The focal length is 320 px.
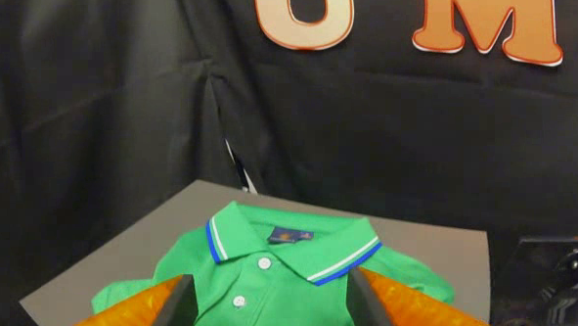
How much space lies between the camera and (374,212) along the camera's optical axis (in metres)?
0.956

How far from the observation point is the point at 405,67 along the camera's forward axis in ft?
2.288

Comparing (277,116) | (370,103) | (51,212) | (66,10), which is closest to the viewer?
(66,10)

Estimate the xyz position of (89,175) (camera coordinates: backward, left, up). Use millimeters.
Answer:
(-667, 490, -44)

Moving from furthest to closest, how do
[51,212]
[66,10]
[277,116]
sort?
[277,116] → [51,212] → [66,10]

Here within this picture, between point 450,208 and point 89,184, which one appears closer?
point 89,184

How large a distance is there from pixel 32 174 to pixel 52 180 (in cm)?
5.6

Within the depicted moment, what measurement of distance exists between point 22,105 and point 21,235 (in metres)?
0.350

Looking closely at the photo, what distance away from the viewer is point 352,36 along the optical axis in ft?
2.344

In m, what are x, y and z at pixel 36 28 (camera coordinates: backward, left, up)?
(-0.437, 0.526, 0.314)

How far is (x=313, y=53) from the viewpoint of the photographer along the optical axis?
78.3cm

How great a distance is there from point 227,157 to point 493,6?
93.9 centimetres

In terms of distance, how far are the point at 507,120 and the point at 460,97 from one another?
14.5 centimetres

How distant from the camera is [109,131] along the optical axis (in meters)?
0.687

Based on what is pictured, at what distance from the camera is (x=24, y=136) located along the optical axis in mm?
496

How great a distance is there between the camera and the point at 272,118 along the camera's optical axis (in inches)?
37.17

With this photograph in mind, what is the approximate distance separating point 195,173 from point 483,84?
0.877m

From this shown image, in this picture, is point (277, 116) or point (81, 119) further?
point (277, 116)

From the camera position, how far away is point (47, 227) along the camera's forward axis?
582 mm

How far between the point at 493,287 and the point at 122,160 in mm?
1276

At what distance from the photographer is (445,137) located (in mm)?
736

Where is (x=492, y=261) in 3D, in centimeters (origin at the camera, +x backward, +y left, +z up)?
(-81.3, -66.2, -37.7)
